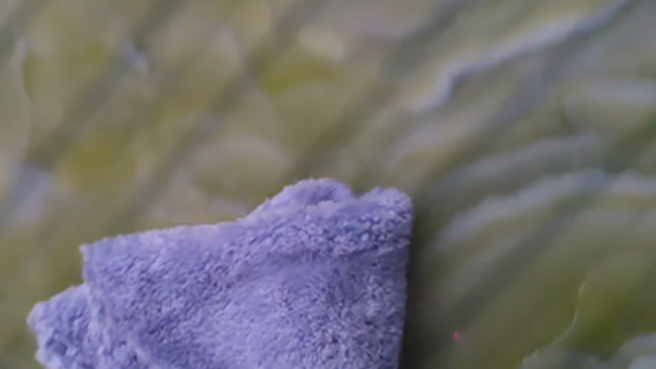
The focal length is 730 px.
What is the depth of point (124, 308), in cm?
23.0
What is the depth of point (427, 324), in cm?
27.8
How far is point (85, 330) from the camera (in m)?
0.24
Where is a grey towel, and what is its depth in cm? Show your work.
Position in the image: (220, 340)
Endpoints: (38, 337), (402, 331)
Size in the image = sqrt((402 - 38)^2 + (337 - 331)^2) = 364 px
Actual size: about 11.8 cm
Distance = focal length * actual size / size in the image = 730 * 11.8 / 364 = 23.7 cm
